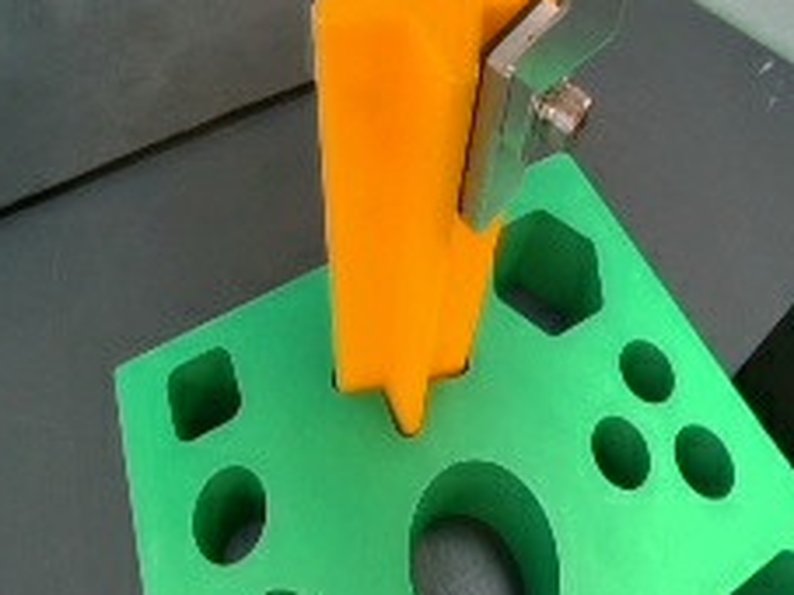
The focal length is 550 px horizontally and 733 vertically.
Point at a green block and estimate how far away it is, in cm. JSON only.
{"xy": [631, 491], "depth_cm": 20.5}
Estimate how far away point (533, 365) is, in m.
0.23
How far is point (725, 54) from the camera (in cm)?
40.9
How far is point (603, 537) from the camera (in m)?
0.20
